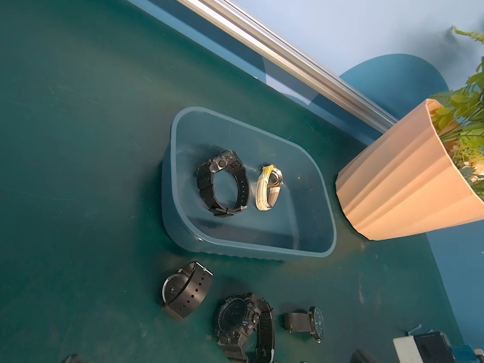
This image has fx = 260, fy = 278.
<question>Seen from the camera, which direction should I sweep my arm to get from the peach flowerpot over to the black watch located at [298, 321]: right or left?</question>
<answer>left</answer>
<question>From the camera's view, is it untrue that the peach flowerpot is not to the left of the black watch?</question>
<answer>no</answer>
